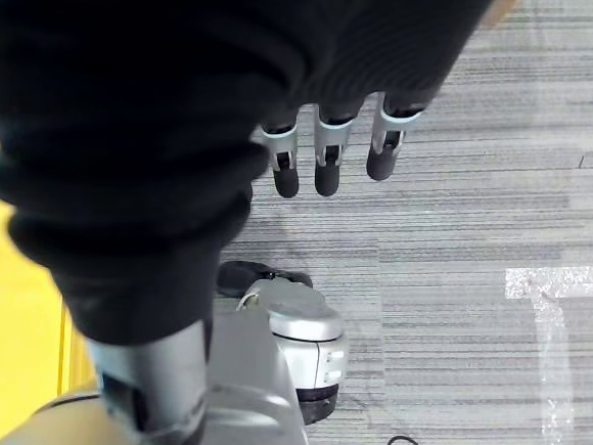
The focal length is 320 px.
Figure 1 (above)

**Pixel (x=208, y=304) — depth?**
7.8 cm.

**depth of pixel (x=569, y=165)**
62.8 cm.

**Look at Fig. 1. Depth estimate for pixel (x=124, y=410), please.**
8.0 cm.

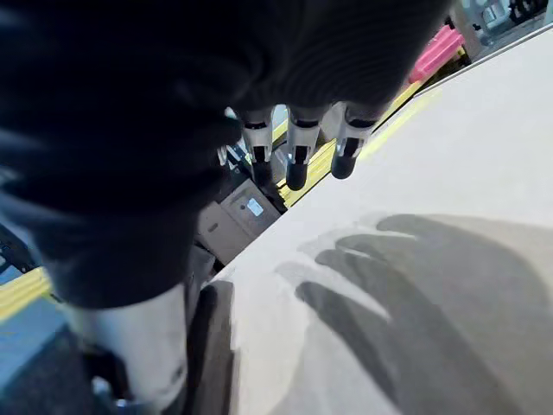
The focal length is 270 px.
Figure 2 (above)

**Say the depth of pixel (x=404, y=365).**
7.0 cm.

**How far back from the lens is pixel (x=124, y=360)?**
6.8 cm.

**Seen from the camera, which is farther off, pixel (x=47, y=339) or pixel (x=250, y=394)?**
Pixel (x=250, y=394).

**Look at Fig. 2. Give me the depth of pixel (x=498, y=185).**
10.3 cm.

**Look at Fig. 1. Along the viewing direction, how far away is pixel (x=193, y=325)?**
7.3 cm.

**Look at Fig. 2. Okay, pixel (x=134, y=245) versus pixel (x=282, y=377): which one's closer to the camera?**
Pixel (x=134, y=245).

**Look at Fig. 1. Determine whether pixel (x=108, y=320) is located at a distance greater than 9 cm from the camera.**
Nope.

